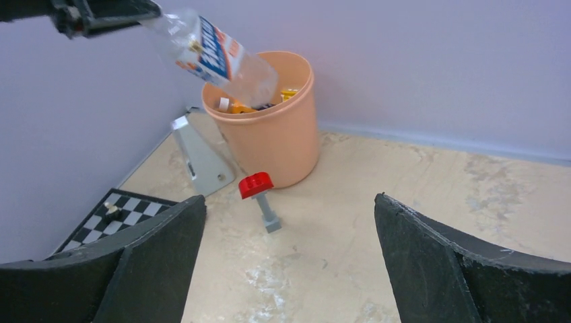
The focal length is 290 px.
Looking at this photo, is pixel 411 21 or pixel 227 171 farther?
pixel 227 171

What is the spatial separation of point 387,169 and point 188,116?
2.229ft

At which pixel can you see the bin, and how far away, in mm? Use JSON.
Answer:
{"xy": [276, 134], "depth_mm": 569}

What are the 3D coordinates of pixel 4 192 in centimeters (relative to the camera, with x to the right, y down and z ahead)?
(-63.8, 6.0, 64.4)

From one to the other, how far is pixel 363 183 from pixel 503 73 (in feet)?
1.149

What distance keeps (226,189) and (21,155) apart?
1.530 feet

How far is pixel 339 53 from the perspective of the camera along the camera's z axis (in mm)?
674

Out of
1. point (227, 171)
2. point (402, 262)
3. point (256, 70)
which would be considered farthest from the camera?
point (227, 171)

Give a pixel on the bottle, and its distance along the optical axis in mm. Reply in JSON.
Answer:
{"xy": [215, 57], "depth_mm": 374}

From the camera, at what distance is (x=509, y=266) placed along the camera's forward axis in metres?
0.061

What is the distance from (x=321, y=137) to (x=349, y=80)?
17.3 centimetres

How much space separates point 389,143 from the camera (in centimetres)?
74.8

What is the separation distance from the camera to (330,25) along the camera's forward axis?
63.3cm

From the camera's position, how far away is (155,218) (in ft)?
0.358

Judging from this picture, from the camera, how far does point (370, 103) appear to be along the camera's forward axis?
2.431 feet

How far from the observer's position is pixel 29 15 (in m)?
0.274

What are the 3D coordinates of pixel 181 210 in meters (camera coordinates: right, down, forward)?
(-0.045, 0.018, 0.119)

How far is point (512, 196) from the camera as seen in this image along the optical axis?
1.929 ft

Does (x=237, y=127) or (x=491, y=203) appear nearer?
(x=237, y=127)
